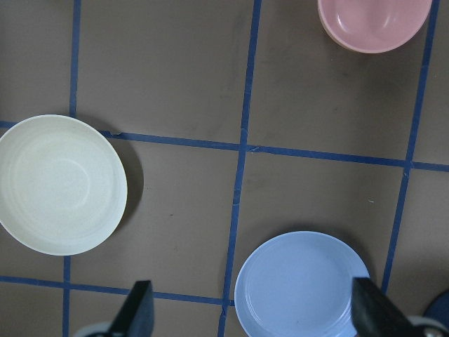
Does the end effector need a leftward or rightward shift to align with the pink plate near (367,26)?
right
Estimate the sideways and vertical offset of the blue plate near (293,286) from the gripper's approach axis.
right by 9.0 cm; down by 15.7 cm
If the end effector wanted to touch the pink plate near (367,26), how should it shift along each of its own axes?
right by 17.5 cm; up by 21.5 cm; forward by 29.9 cm
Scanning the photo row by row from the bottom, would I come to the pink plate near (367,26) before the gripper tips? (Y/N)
N
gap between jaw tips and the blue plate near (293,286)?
36.7 cm
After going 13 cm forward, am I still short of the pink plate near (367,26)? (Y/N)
Y
